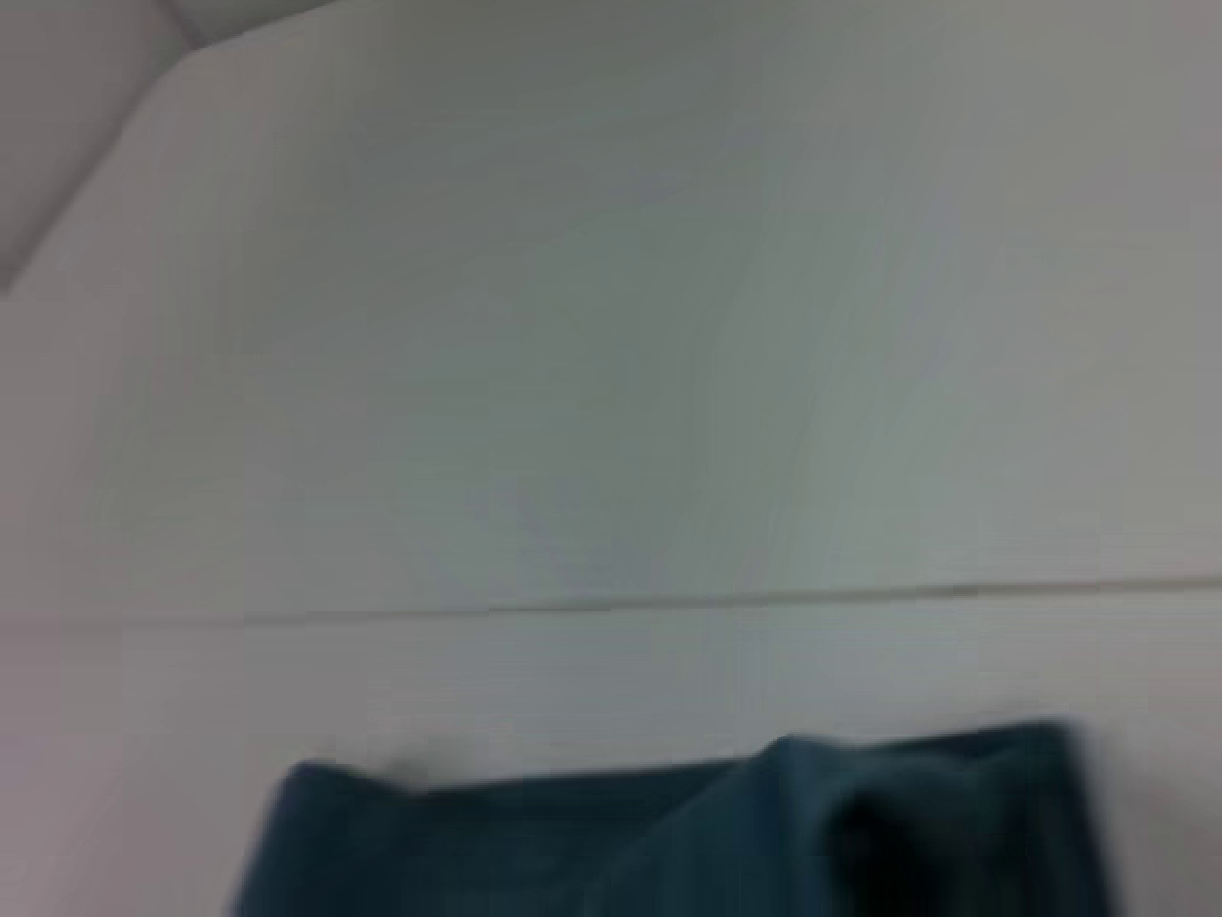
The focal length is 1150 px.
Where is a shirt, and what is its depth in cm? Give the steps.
Position in the image: (669, 831)
Endpoints: (268, 819), (1095, 819)
Size in the image = 1095 - 268 = 827 px
Physical size ≈ 24.2 cm
Depth = focal length × physical size / size in the image = 1150 × 24.2 / 827 = 33.7 cm
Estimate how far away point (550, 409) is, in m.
0.503
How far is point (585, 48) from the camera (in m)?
0.723
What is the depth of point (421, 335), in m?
0.585
